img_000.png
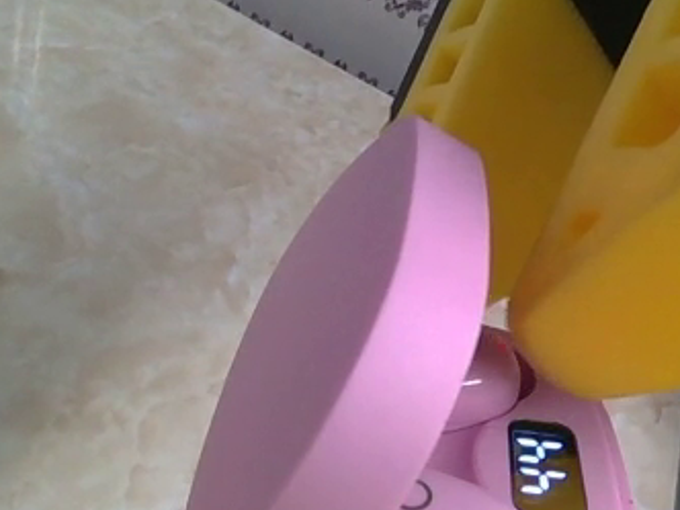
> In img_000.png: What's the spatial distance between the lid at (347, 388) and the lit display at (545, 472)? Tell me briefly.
Around 1.6 inches, point to point.
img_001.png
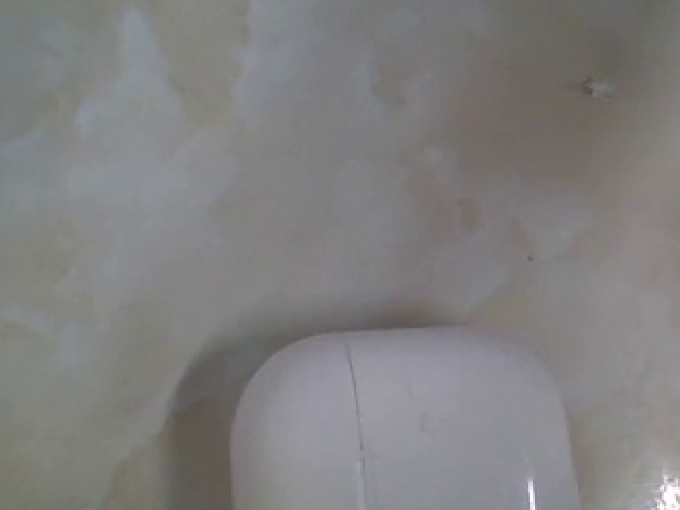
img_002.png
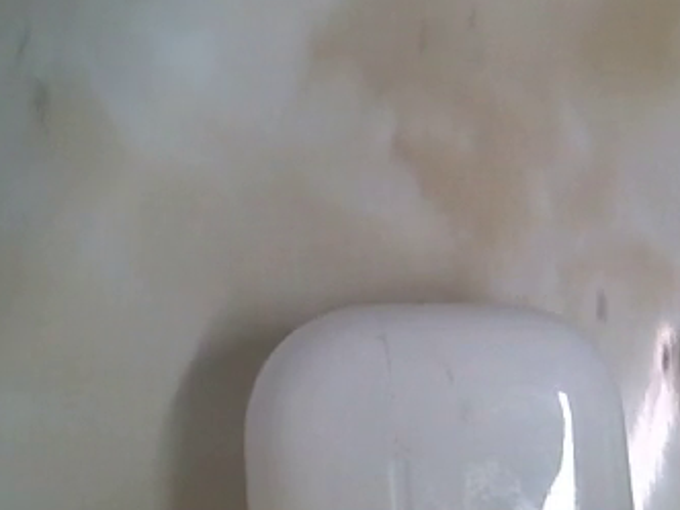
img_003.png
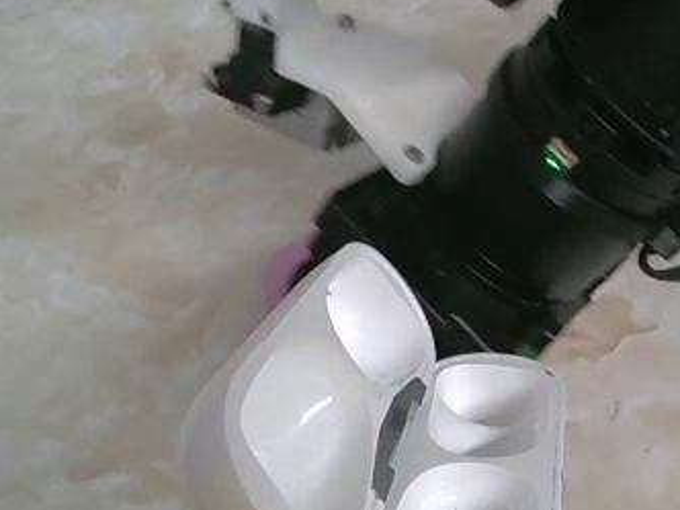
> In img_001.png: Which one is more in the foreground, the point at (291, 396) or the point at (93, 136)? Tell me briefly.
The point at (291, 396), I think.
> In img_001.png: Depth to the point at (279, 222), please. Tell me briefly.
Estimated at 4.8 inches.
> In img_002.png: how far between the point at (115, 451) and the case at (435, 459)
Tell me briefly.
Roughly 1.6 inches in a straight line.
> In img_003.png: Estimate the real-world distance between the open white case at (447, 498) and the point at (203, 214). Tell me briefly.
Approximately 13.7 inches.
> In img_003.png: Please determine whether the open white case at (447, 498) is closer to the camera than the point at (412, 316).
yes
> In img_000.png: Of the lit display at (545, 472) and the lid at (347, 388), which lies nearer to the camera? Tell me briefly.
The lid, I think.
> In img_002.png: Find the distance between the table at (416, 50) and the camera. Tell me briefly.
About 4.6 inches from the camera.
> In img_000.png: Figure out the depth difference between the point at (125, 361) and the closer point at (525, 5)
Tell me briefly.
10.3 inches more distance.
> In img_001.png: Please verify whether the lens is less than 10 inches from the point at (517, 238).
yes
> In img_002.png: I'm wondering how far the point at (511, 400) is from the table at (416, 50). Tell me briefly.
roughly 2.2 inches
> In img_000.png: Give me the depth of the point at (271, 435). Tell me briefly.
2.7 inches, roughly.
